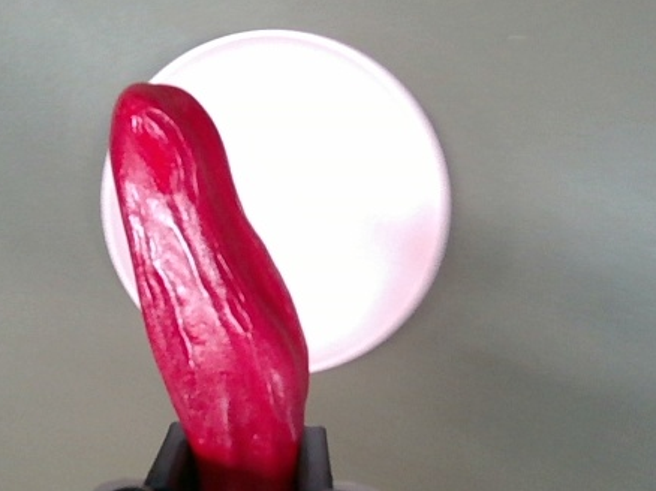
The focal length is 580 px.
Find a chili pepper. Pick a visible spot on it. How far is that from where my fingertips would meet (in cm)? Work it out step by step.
Where the fingertips would meet: pixel (246, 480), depth ≈ 16.4 cm
Chili pepper: pixel (223, 330), depth ≈ 12.6 cm
Forward = object depth - fingertip depth = 12.6 - 16.4 = -3.8 cm
Right of the fingertips ≈ -0.2 cm
Down from the fingertips ≈ -4.7 cm
Distance = √(forward² + right² + down²) = √((-3.8)² + (-0.2)² + (-4.7)²) = 6.0 cm
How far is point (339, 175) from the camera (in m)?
0.345
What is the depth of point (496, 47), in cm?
32.9
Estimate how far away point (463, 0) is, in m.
0.327
